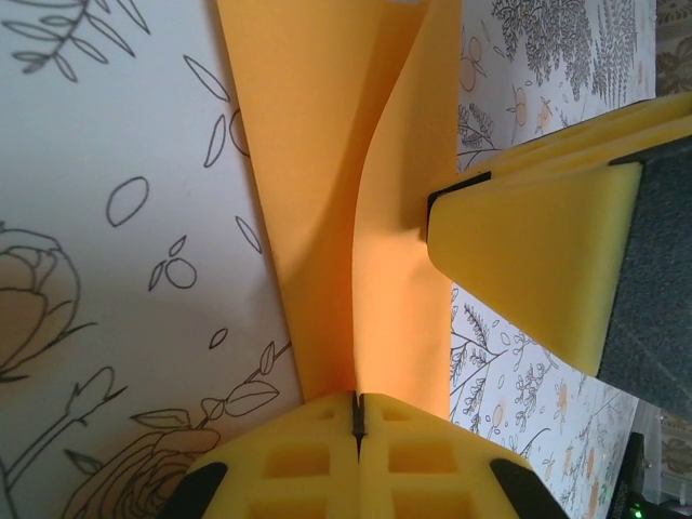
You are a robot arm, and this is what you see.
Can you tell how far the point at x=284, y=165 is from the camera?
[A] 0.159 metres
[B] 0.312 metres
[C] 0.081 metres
[C] 0.081 metres
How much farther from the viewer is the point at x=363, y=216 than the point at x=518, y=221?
0.022 metres.
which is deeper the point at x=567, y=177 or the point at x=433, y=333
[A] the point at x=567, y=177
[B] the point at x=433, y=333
[B] the point at x=433, y=333
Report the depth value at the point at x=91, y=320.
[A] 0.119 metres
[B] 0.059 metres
[B] 0.059 metres
